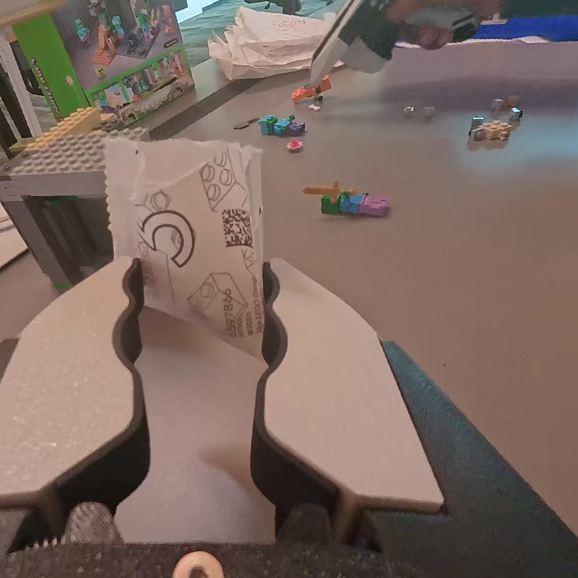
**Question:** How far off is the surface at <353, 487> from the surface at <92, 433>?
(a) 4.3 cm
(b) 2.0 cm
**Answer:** a

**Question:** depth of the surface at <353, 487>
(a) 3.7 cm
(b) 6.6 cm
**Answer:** b

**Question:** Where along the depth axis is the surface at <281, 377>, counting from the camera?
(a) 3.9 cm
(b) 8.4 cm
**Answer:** b

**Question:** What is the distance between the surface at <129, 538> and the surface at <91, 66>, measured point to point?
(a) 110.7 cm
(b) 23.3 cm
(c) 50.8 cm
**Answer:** c

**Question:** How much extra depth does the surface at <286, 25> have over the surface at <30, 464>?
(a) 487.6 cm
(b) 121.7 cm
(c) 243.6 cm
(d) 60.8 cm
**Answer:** d

